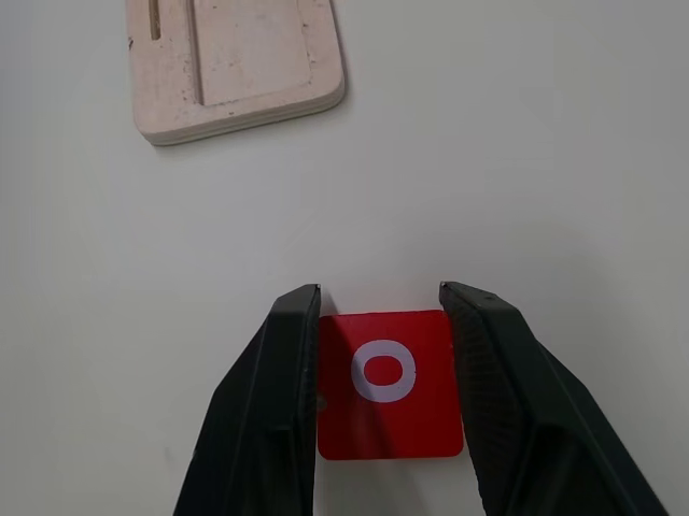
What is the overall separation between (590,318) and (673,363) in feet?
0.078

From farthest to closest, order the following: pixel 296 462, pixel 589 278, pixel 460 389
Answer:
pixel 589 278, pixel 460 389, pixel 296 462

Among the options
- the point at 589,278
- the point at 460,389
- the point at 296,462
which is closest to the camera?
the point at 296,462

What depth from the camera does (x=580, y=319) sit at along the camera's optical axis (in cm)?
11.5

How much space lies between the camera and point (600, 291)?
0.117 metres

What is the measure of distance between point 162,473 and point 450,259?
0.100 m

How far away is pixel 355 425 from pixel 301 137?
0.268 ft

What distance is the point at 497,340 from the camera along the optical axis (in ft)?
0.230

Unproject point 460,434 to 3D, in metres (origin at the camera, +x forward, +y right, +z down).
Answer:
(0.099, 0.028, 0.041)

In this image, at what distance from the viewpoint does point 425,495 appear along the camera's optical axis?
0.103 metres

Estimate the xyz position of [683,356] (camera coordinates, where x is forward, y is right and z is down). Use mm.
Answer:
(112, 92, 26)

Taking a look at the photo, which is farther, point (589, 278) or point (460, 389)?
point (589, 278)

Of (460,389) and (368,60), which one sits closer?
(460,389)

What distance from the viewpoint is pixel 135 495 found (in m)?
0.117

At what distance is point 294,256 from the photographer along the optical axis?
0.122 m

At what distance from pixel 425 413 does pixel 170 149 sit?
0.104m

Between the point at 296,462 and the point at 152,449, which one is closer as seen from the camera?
the point at 296,462

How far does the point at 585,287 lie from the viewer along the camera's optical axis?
0.117 m

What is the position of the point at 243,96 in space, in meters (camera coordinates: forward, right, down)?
(0.126, -0.028, -0.048)

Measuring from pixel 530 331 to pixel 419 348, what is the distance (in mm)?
34

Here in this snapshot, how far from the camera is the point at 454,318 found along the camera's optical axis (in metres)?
0.091

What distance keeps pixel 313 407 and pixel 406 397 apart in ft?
0.107

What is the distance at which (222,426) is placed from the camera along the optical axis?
2.41 inches
